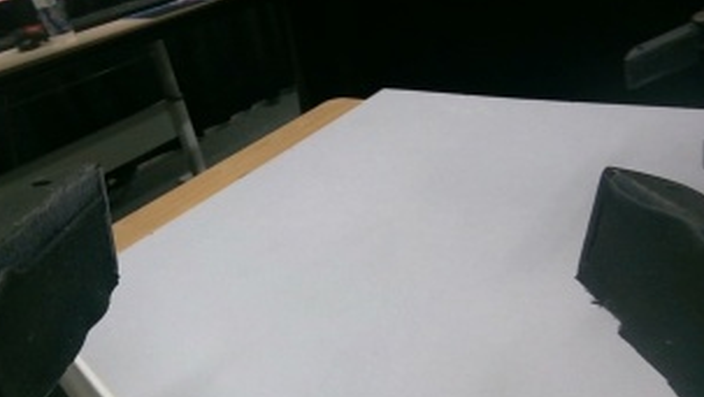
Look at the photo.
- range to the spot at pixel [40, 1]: 45.7 inches
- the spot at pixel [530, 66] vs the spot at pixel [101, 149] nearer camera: the spot at pixel [530, 66]
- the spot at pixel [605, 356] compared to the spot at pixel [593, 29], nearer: the spot at pixel [605, 356]
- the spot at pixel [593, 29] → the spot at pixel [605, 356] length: 41.1 inches
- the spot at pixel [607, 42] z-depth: 44.7 inches
